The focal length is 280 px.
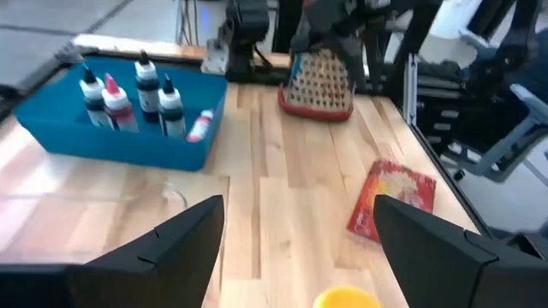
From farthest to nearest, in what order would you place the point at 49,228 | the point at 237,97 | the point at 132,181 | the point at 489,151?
the point at 489,151 → the point at 237,97 → the point at 132,181 → the point at 49,228

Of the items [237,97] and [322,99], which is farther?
[237,97]

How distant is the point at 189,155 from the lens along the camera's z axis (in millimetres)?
380

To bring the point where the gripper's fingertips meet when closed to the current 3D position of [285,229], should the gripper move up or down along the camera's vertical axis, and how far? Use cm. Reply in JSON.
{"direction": "down", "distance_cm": 7.5}

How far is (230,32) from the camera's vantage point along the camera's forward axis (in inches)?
21.48

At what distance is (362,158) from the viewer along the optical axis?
48.2 cm

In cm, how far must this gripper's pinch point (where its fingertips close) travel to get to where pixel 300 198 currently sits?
29.3

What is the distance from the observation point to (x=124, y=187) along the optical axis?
1.222 ft

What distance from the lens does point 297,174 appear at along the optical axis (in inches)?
17.12

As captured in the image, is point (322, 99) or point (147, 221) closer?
point (147, 221)

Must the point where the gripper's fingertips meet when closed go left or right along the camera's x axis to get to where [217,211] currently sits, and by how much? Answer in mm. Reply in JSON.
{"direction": "left", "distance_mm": 30}

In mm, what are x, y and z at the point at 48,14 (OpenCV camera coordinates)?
(-2320, -1441, 2792)

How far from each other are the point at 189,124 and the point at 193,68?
206mm

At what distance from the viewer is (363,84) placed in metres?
0.383

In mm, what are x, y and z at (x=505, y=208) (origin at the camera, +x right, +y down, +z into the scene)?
(1255, 284, 1502)

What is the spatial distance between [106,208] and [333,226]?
0.958 ft

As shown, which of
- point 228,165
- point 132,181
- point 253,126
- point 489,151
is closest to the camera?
point 132,181

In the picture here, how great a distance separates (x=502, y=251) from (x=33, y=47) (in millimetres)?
3173

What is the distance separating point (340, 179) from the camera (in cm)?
43.9

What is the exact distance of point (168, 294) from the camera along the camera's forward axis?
6.3 cm

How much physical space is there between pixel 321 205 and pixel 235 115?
0.805 ft

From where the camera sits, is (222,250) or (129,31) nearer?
(222,250)

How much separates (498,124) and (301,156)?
993 millimetres

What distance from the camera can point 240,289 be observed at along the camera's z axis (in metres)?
0.295

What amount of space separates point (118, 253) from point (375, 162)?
1.454ft

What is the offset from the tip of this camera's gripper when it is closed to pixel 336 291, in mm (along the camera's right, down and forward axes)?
(51, 117, 169)

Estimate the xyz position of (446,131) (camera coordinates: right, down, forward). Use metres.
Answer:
(0.448, -0.066, 0.726)
